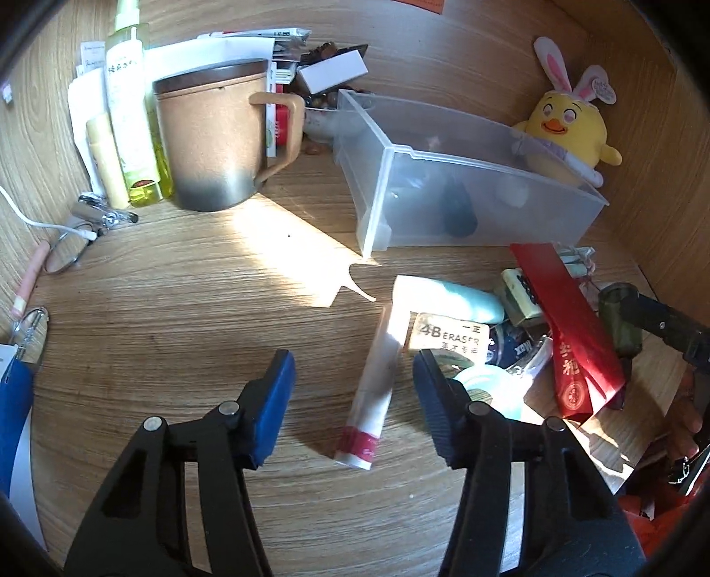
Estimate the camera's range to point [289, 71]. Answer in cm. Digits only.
20

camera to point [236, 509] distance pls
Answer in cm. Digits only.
4

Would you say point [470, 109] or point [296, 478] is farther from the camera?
point [470, 109]

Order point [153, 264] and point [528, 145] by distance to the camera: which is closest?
point [153, 264]

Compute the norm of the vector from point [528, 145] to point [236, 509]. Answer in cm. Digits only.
42

